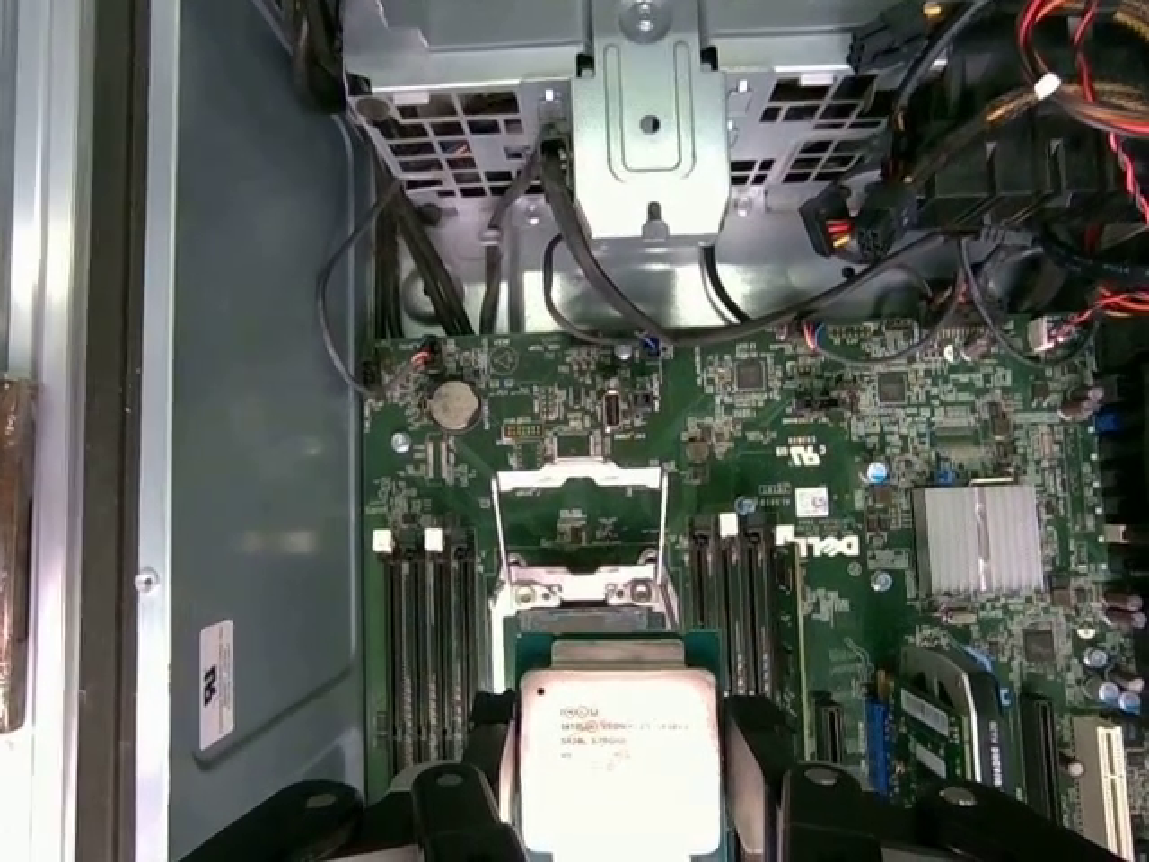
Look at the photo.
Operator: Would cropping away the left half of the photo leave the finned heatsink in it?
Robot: yes
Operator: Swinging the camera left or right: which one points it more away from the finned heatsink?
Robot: left
